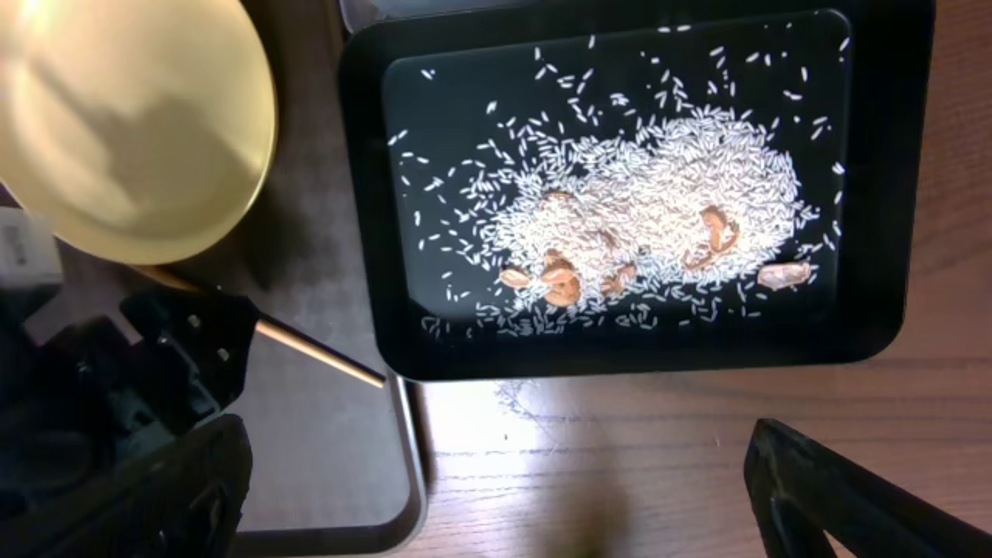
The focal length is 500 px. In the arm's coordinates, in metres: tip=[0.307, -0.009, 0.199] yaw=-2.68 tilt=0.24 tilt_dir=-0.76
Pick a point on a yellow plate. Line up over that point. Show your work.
Yellow plate: pixel (140, 93)
Going straight down, the gripper lands at: (522, 264)
Offset right in the picture ~ -0.228 m
Offset up in the picture ~ 0.099 m
Picture right, in the arm's axes = (cos(yaw), sin(yaw)) = (cos(-2.68), sin(-2.68)) = (-0.895, -0.445)
Picture up, in the arm's axes = (-sin(yaw), cos(yaw)) = (0.445, -0.895)
Move = offset right * picture right + offset up * picture up = -0.228 * (-0.895, -0.445) + 0.099 * (0.445, -0.895) = (0.248, 0.013) m
New position = tip + move = (0.307, -0.009) + (0.248, 0.013) = (0.555, 0.004) m
Distance to move = sqrt(0.248**2 + 0.013**2) = 0.248 m
Already lined up (within 0.02 m)? 0.248 >= 0.02, so no
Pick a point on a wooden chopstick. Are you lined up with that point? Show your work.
Wooden chopstick: pixel (157, 273)
Going straight down, the gripper lands at: (522, 264)
Offset right in the picture ~ -0.236 m
Offset up in the picture ~ -0.011 m
Picture right, in the arm's axes = (cos(yaw), sin(yaw)) = (cos(-2.68), sin(-2.68)) = (-0.895, -0.445)
Picture up, in the arm's axes = (-sin(yaw), cos(yaw)) = (0.445, -0.895)
Move = offset right * picture right + offset up * picture up = -0.236 * (-0.895, -0.445) + (-0.011) * (0.445, -0.895) = (0.206, 0.115) m
New position = tip + move = (0.307, -0.009) + (0.206, 0.115) = (0.513, 0.106) m
Distance to move = sqrt(0.206**2 + 0.115**2) = 0.236 m
Lined up (within 0.02 m)? 0.236 >= 0.02, so no
